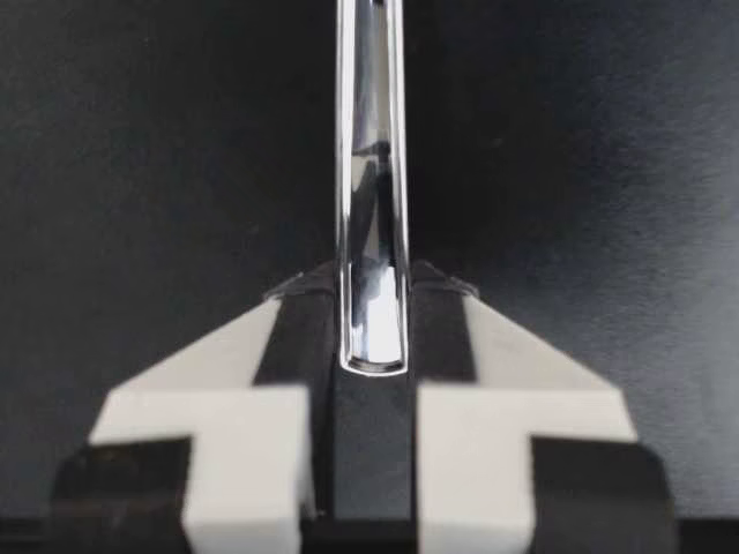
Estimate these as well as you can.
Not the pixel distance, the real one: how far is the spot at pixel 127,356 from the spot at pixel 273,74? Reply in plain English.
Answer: The distance of the spot at pixel 127,356 from the spot at pixel 273,74 is about 3.6 inches.
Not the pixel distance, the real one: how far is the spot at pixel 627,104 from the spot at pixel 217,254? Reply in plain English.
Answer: The distance of the spot at pixel 627,104 from the spot at pixel 217,254 is about 4.2 inches.
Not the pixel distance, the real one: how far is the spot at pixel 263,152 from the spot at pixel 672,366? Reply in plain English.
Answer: The distance of the spot at pixel 263,152 from the spot at pixel 672,366 is about 4.5 inches.
